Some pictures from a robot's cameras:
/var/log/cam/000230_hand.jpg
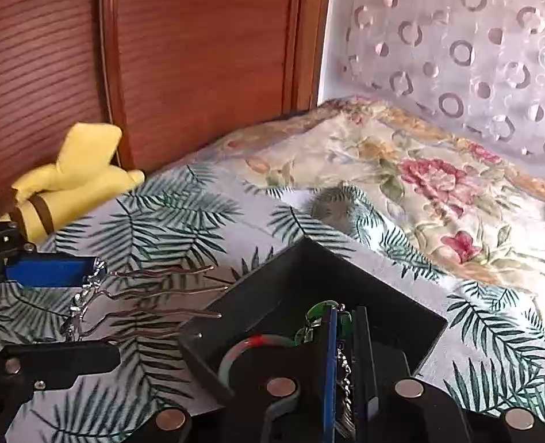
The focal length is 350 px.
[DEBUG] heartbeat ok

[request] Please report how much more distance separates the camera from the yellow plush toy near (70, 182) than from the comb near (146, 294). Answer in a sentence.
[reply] The distance from the camera to the yellow plush toy near (70, 182) exceeds that to the comb near (146, 294) by 29.5 centimetres.
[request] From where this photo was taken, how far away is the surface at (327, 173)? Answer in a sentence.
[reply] Seen from the camera, the surface at (327, 173) lies at a depth of 98.8 centimetres.
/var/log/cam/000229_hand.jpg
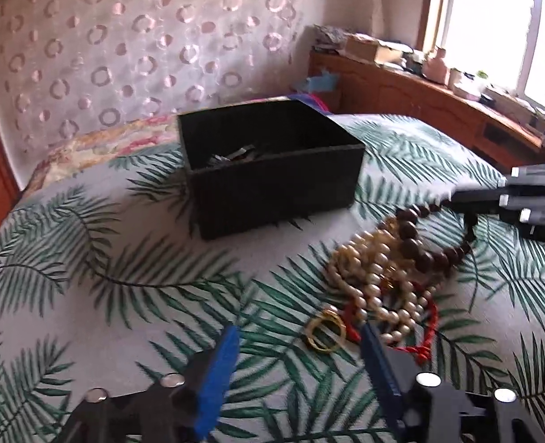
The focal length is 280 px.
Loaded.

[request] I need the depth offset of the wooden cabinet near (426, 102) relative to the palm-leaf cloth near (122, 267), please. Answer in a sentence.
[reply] The distance from the camera to the wooden cabinet near (426, 102) minus the distance to the palm-leaf cloth near (122, 267) comes out to 105.5 centimetres.
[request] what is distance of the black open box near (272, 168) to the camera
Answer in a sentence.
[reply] Relative to the camera, the black open box near (272, 168) sits at a depth of 17.6 centimetres.
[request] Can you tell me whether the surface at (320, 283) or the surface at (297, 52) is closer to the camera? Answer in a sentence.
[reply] Between the surface at (320, 283) and the surface at (297, 52), the one that comes first in depth is the surface at (320, 283).
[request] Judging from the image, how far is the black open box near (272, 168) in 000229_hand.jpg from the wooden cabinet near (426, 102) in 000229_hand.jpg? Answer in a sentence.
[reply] A string stretched from the black open box near (272, 168) in 000229_hand.jpg to the wooden cabinet near (426, 102) in 000229_hand.jpg would measure 148.4 centimetres.
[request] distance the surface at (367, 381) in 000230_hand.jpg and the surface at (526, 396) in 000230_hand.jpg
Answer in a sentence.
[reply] Between the surface at (367, 381) in 000230_hand.jpg and the surface at (526, 396) in 000230_hand.jpg, the distance is 23.7 centimetres.
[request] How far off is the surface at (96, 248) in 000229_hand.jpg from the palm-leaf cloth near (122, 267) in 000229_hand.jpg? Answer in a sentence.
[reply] The palm-leaf cloth near (122, 267) in 000229_hand.jpg and the surface at (96, 248) in 000229_hand.jpg are 4.1 centimetres apart.
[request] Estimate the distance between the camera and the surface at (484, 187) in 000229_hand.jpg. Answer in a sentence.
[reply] Seen from the camera, the surface at (484, 187) in 000229_hand.jpg lies at a depth of 16.8 centimetres.
